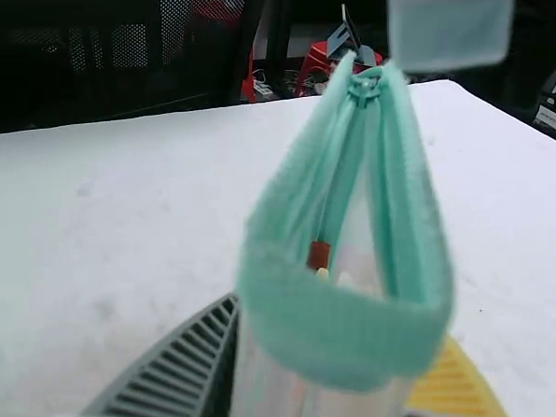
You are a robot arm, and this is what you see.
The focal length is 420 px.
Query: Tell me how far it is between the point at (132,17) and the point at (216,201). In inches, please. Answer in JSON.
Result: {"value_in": 11.6}
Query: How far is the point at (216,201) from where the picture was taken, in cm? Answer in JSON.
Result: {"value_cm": 39.5}
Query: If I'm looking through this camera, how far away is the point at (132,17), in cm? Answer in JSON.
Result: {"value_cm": 52.8}
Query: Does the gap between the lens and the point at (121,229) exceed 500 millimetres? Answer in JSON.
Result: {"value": false}
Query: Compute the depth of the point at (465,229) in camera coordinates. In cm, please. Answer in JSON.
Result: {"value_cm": 41.0}
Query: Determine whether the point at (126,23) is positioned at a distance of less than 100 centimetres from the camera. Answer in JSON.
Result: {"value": true}
